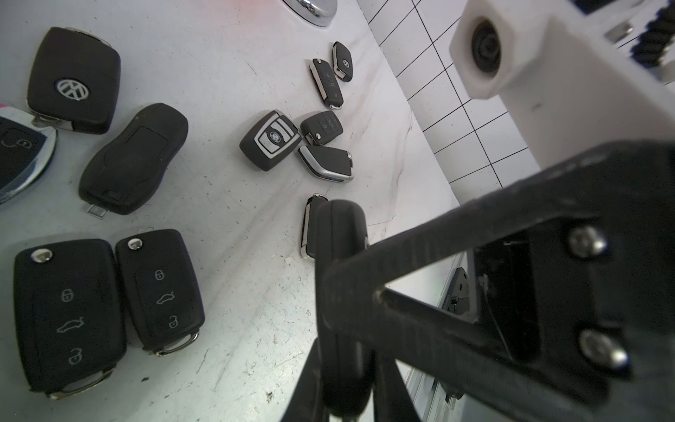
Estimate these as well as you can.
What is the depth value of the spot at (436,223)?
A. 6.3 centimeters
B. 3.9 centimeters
A
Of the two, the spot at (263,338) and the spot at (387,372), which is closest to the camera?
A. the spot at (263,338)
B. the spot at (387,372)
B
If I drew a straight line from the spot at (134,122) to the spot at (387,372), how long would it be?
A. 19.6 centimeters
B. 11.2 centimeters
A
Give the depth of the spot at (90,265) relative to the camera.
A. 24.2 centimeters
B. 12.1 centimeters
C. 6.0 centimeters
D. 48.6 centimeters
B
